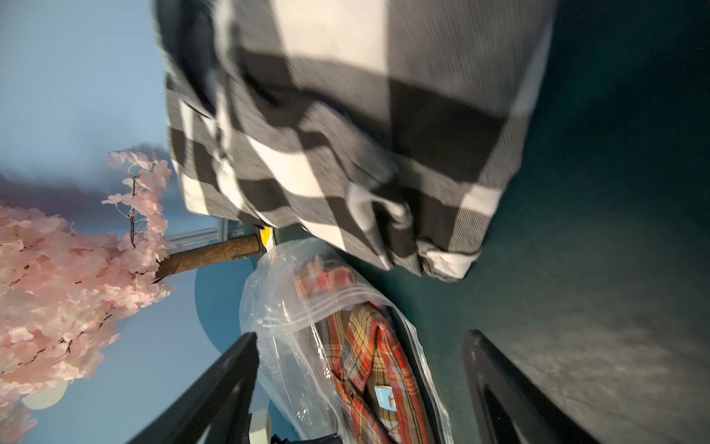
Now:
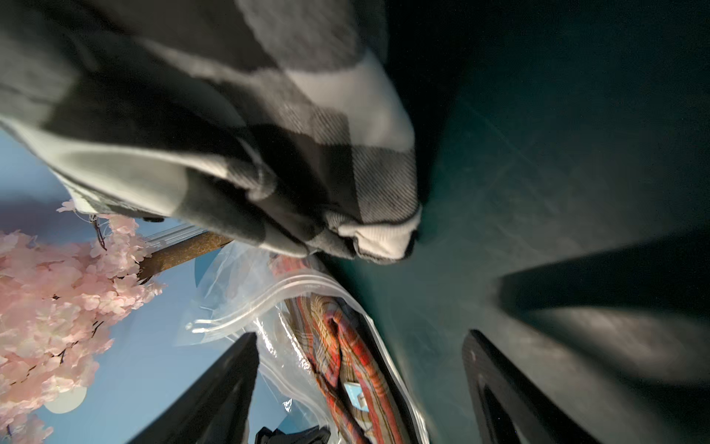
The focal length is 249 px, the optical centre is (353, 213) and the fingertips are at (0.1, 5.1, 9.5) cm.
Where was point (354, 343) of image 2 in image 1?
[395, 347]
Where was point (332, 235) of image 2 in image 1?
[416, 257]
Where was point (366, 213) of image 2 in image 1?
[453, 245]
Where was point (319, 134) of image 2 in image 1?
[445, 200]
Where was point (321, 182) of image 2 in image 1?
[424, 224]
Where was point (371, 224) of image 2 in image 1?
[452, 252]
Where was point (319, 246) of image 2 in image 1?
[407, 263]
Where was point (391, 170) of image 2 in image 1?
[477, 223]
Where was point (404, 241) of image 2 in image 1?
[467, 267]
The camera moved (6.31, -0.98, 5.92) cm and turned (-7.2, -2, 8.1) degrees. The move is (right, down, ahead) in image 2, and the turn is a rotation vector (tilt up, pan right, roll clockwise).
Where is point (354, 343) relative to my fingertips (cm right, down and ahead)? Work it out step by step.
Same point in image 1: (395, 347)
Lens distortion: small
Without the rotation = (395, 347) rotated by (7.2, 2, -8.1) degrees = (417, 303)
Disparity in x = 417 - 354 = 63 px
Pixels from centre = 417 - 353 = 64 px
Depth = (focal length * move right - pixels from centre * move ahead) / disparity = (249 * 6.31 - 64 * 5.92) / 63 = (1571.19 - 378.88) / 63 = 1192.31 / 63 = 18.9 cm
Right of the camera ~ 0.0 cm
Down from the camera ~ 9.2 cm
From the fingertips = (right, down, depth) - fingertips = (0.0, 9.2, 18.9) - (0.1, 5.1, 9.5) = (-0.1, 4.1, 9.4) cm
Between the fingers? no
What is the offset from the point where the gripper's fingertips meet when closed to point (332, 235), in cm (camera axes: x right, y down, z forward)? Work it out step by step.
Same point in image 1: (416, 257)
Lens distortion: small
Without the rotation = (416, 257) rotated by (7.2, 2, -8.1) degrees = (428, 216)
Disparity in x = 428 - 332 = 96 px
Pixels from centre = 428 - 353 = 75 px
Depth = (focal length * move right - pixels from centre * move ahead) / disparity = (249 * 6.31 - 75 * 5.92) / 96 = (1571.19 - 444) / 96 = 1127.19 / 96 = 11.7 cm
Right of the camera = (x - centre x) * depth / focal length = (332 - 353) * 11.7 / 249 = -1.0 cm
Down from the camera = (y - centre y) * depth / focal length = (235 - 213) * 11.7 / 249 = 1.0 cm
From the fingertips = (right, down, depth) - fingertips = (-1.0, 1.0, 11.7) - (0.1, 5.1, 9.5) = (-1.1, -4.1, 2.2) cm
Between the fingers? no
